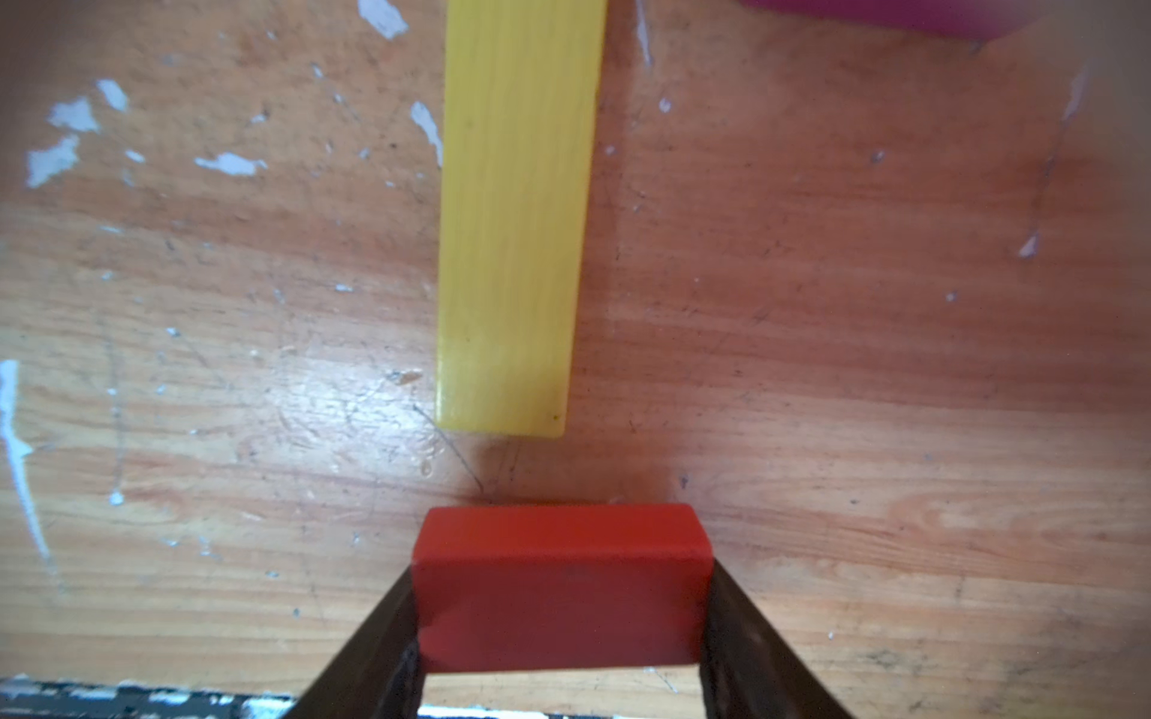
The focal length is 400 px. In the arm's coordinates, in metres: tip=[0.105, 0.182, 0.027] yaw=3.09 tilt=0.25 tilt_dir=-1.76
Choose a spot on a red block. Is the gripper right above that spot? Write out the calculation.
Red block: pixel (560, 555)
Spot straight below the gripper: (566, 581)
Error right in the image ≈ -0.002 m
Error up in the image ≈ 0.018 m
Image right, in the arm's axes = (cos(yaw), sin(yaw)) = (cos(3.09), sin(3.09)) = (-0.999, 0.052)
Image up, in the arm's axes = (-sin(yaw), cos(yaw)) = (-0.052, -0.999)
Move = error right * image right + error up * image up = -0.002 * (-0.999, 0.052) + 0.018 * (-0.052, -0.999) = (0.001, -0.018) m
Goal = tip + move = (0.105, 0.182) + (0.001, -0.018) = (0.106, 0.164) m
Distance to move = sqrt(0.001^2 + (-0.018)^2) = 0.018 m
Lined up (within 0.02 m)? 0.018 < 0.02, so yes
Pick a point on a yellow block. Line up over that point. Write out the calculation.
Yellow block: pixel (516, 218)
Spot straight below the gripper: (566, 581)
Error right in the image ≈ -0.010 m
Error up in the image ≈ 0.077 m
Image right, in the arm's axes = (cos(yaw), sin(yaw)) = (cos(3.09), sin(3.09)) = (-0.999, 0.052)
Image up, in the arm's axes = (-sin(yaw), cos(yaw)) = (-0.052, -0.999)
Move = error right * image right + error up * image up = -0.010 * (-0.999, 0.052) + 0.077 * (-0.052, -0.999) = (0.006, -0.077) m
Goal = tip + move = (0.105, 0.182) + (0.006, -0.077) = (0.111, 0.105) m
Distance to move = sqrt(0.006^2 + (-0.077)^2) = 0.077 m
Lined up before the move (within 0.02 m)? 0.077 >= 0.02, so no
